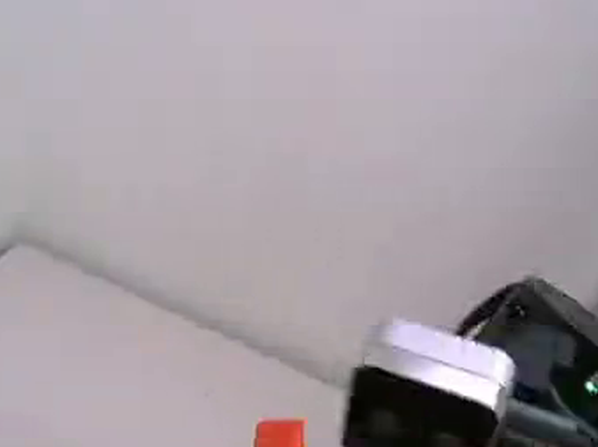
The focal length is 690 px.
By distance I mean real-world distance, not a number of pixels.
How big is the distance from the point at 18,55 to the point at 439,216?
1.804 feet

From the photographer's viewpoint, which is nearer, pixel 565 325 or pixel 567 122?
pixel 565 325

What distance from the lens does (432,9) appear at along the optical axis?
84.4 cm

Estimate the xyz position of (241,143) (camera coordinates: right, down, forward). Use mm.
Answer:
(-76, -104, 925)

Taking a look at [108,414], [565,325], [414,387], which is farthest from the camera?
[108,414]

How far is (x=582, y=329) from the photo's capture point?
27.1 cm

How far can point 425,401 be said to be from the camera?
0.182 meters

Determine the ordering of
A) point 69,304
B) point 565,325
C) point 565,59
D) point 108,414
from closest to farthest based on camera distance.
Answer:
point 565,325 → point 108,414 → point 565,59 → point 69,304

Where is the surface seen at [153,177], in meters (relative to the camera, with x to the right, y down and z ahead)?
(-0.200, -0.062, 0.955)

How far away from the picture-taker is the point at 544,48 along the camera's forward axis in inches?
33.26

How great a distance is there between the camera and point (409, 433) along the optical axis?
0.187m

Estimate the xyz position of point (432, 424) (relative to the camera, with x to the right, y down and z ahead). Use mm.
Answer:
(36, 55, 184)

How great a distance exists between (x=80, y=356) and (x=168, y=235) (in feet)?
0.744

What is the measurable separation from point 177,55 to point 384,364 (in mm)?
775

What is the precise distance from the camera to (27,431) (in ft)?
2.218

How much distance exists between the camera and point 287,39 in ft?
2.868

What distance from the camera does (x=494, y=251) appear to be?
0.931 meters

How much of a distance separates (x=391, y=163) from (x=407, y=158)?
0.070ft

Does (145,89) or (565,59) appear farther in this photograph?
(145,89)

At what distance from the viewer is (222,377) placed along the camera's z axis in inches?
36.10

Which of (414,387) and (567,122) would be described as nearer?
(414,387)

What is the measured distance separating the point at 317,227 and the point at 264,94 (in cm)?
19.1

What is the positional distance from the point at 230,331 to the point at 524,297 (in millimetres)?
774
